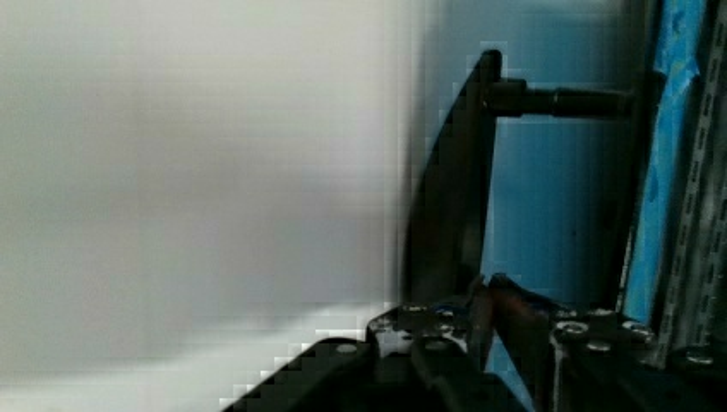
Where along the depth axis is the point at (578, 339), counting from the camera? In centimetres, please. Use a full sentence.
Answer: From the viewpoint of this photo, the point at (578, 339) is 12.0 cm away.
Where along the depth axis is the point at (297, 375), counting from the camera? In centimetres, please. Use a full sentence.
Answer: From the viewpoint of this photo, the point at (297, 375) is 9.8 cm away.
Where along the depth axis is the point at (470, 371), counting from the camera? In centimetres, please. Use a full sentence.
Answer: From the viewpoint of this photo, the point at (470, 371) is 8.8 cm away.
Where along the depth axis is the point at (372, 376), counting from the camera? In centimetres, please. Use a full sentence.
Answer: From the viewpoint of this photo, the point at (372, 376) is 10.7 cm away.
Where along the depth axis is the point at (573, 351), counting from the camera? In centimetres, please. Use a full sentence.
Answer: From the viewpoint of this photo, the point at (573, 351) is 12.1 cm away.
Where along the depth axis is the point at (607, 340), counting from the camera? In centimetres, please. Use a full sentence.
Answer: From the viewpoint of this photo, the point at (607, 340) is 11.4 cm away.
